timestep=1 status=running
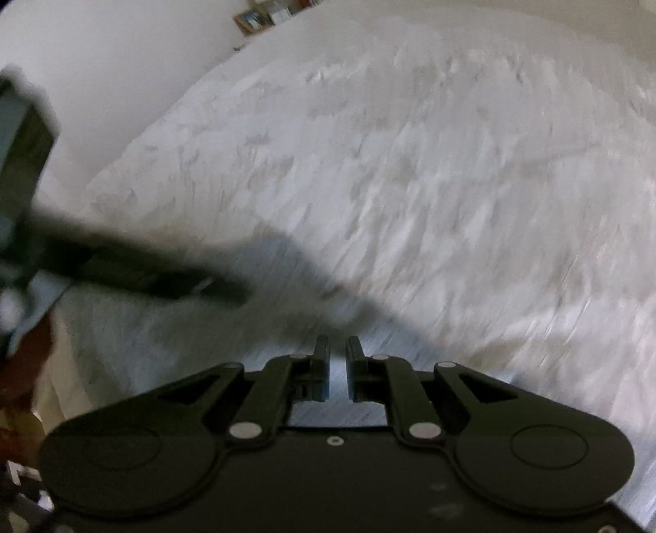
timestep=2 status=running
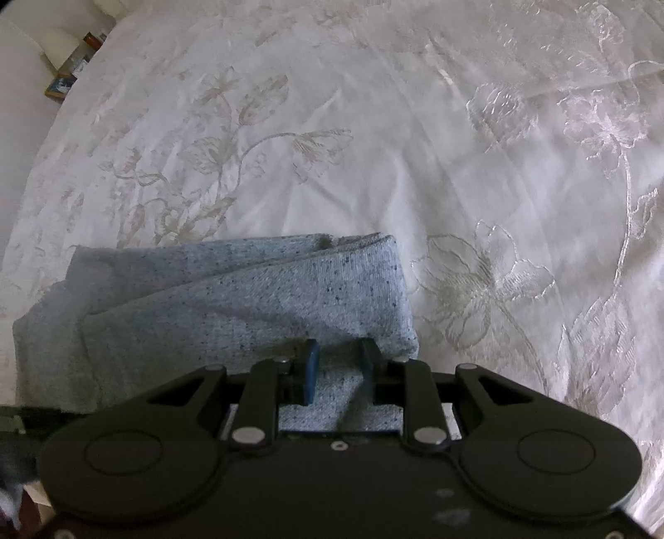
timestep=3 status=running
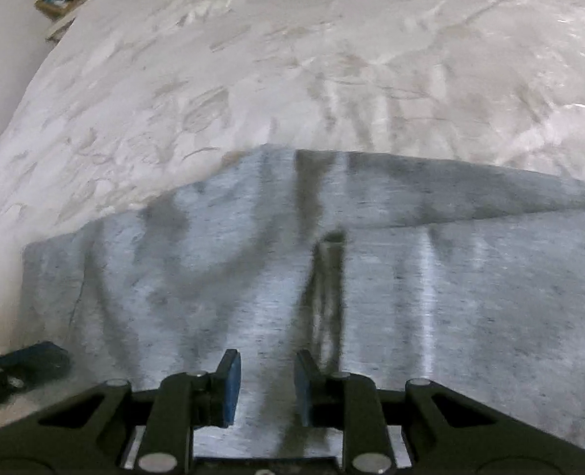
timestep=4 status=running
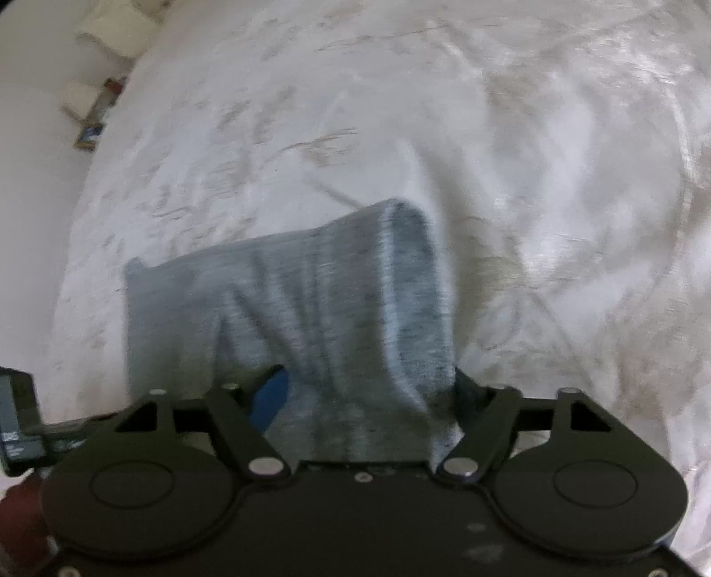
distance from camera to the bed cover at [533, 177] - 153 mm
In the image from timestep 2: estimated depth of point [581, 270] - 140 mm
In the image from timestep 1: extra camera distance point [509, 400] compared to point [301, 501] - 23 mm
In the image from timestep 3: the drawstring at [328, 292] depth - 209 mm
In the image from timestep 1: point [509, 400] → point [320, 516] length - 53 mm
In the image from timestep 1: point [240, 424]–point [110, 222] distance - 458 mm
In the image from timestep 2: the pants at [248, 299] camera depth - 161 mm
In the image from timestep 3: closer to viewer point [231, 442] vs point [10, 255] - point [231, 442]
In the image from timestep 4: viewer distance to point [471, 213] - 165 mm
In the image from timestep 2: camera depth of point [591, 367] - 126 mm
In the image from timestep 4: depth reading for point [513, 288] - 151 mm
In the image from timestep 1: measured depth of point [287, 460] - 51 mm
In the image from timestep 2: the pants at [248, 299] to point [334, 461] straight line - 121 mm
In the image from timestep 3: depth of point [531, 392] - 148 mm
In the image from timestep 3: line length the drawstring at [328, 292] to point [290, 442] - 89 mm
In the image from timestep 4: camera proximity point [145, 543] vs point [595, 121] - point [145, 543]
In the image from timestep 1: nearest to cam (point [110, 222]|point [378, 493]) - point [378, 493]
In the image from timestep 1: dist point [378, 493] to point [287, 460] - 19 mm
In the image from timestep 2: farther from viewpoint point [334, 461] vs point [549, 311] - point [549, 311]
